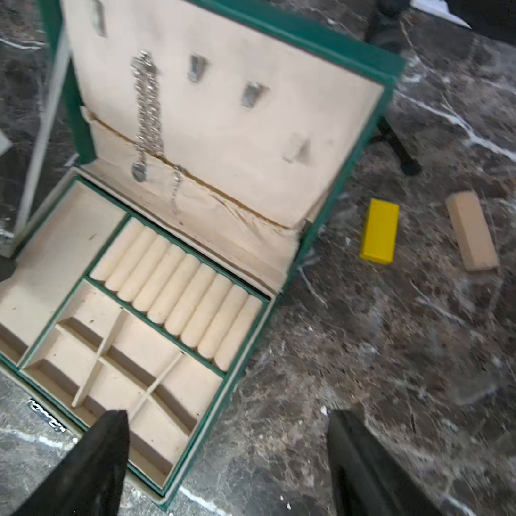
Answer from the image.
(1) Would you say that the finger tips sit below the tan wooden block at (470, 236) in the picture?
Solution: Yes.
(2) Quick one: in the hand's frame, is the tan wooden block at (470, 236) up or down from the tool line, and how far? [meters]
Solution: The gripper should go 0.050 m down.
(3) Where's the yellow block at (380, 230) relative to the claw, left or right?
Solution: It's right for the yellow block at (380, 230).
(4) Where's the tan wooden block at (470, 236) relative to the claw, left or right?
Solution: It's right for the tan wooden block at (470, 236).
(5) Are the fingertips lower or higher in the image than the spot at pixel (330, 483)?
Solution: The fingertips are higher in the image.
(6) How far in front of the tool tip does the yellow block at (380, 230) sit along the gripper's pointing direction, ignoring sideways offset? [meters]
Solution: The yellow block at (380, 230): 0.234 m.
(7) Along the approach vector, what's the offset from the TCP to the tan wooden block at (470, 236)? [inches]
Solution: I'd say 9.0 in.
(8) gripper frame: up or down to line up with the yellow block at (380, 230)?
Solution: It's down.
